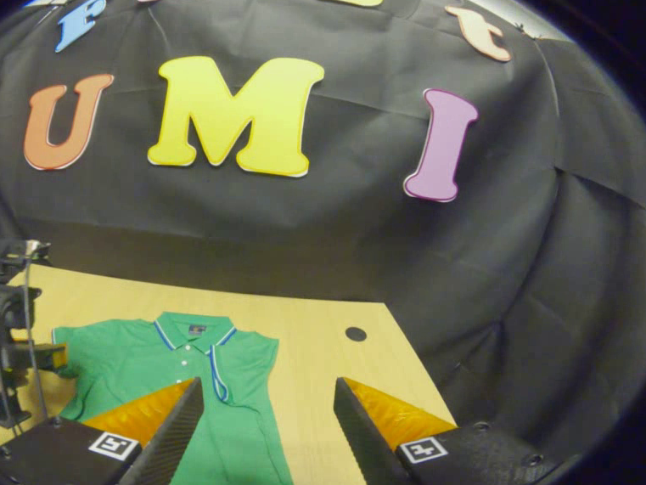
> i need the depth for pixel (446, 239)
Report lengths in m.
0.640 metres
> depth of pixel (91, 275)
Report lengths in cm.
55.1 centimetres
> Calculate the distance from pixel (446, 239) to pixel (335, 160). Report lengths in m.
0.352 metres
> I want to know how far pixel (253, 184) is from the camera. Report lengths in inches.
21.3 inches
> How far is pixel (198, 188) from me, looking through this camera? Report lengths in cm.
52.1 centimetres
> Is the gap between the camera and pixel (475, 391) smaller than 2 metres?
yes
